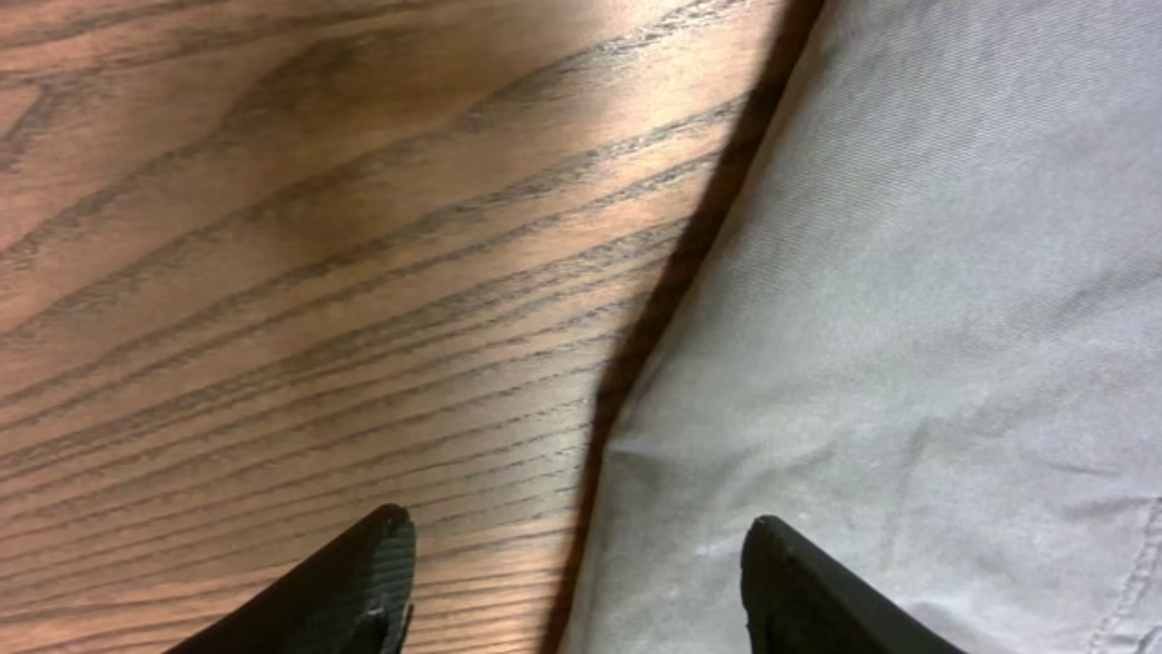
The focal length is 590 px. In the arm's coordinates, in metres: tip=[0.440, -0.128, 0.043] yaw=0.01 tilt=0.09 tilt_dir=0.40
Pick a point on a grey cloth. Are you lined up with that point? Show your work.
Grey cloth: pixel (897, 393)
Going straight down, the gripper lands at: (561, 384)
Offset right in the image ≈ 0.085 m
Offset up in the image ≈ -0.006 m
Image right, in the arm's axes = (cos(yaw), sin(yaw)) = (cos(0.01), sin(0.01)) = (1.000, 0.010)
Image up, in the arm's axes = (-sin(yaw), cos(yaw)) = (-0.010, 1.000)
Move = offset right × image right + offset up × image up = 0.085 × (1.000, 0.010) + (-0.006) × (-0.010, 1.000) = (0.085, -0.005) m
Target = tip + move = (0.440, -0.128) + (0.085, -0.005) = (0.525, -0.133) m
Length of the move = √(0.085² + (-0.005)²) = 0.085 m
Lined up (within 0.02 m)? 0.085 ≥ 0.02, so no
